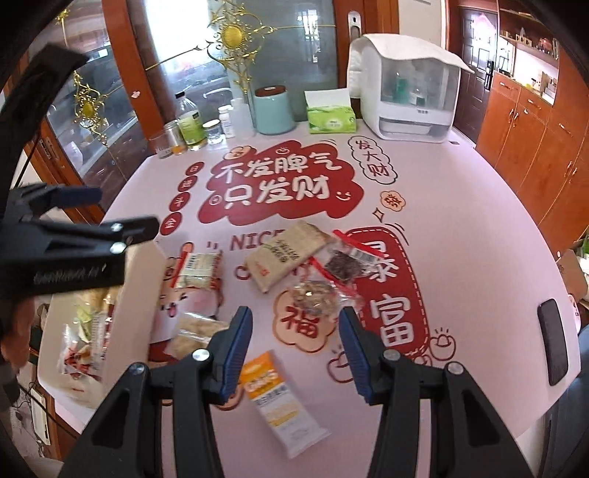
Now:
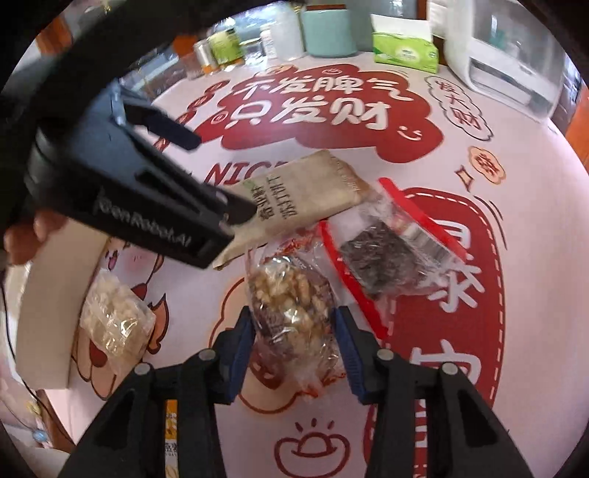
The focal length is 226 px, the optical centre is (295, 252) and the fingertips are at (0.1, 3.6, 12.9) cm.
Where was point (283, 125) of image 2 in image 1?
[267, 204]
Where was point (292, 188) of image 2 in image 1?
[292, 244]
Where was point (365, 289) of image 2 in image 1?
[340, 280]
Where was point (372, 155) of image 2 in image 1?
[325, 216]
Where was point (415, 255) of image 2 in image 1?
[358, 262]
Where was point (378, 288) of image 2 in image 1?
[346, 278]
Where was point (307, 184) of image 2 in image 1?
[299, 241]
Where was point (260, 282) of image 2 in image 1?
[296, 293]
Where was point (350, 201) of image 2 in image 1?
[321, 245]
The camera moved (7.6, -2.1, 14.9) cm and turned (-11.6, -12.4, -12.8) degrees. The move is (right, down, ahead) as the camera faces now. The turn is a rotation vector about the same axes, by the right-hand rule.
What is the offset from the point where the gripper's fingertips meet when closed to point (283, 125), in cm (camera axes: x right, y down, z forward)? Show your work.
Same point in image 1: (267, 204)
Lens distortion: large, but it has little effect on this depth
Without the rotation = (267, 204) rotated by (11.6, 12.4, 12.8) degrees = (333, 154)
Disparity in x = 333 - 283 = 50 px
Pixels from centre = 333 - 295 = 38 px
Depth = (focal length · move right - pixels from centre · move ahead) / disparity = (226 · 7.6 - 38 · 14.9) / 50 = (1717.6 - 566.2) / 50 = 1151.4 / 50 = 23.0 cm
Right of the camera ≈ -1.4 cm
Down from the camera ≈ -14.7 cm
From the fingertips = (right, down, depth) - fingertips = (-1.4, -14.7, 23.0) - (0.1, 3.6, 12.9) = (-1.5, -18.3, 10.1) cm
Between the fingers? no
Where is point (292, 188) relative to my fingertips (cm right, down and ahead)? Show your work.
Same point in image 1: (292, 244)
Lens distortion: small
Without the rotation = (292, 244) rotated by (11.6, 12.4, 12.8) degrees = (349, 202)
Disparity in x = 349 - 292 = 57 px
Pixels from centre = 349 - 295 = 54 px
Depth = (focal length · move right - pixels from centre · move ahead) / disparity = (226 · 7.6 - 54 · 14.9) / 57 = (1717.6 - 804.6) / 57 = 913 / 57 = 16.0 cm
Right of the camera = (x - centre x) · depth / focal length = (292 - 295) · 16.0 / 226 = -0.2 cm
Down from the camera = (y - centre y) · depth / focal length = (188 - 252) · 16.0 / 226 = -4.5 cm
From the fingertips = (right, down, depth) - fingertips = (-0.2, -4.5, 16.0) - (0.1, 3.6, 12.9) = (-0.3, -8.1, 3.1) cm
Between the fingers? no
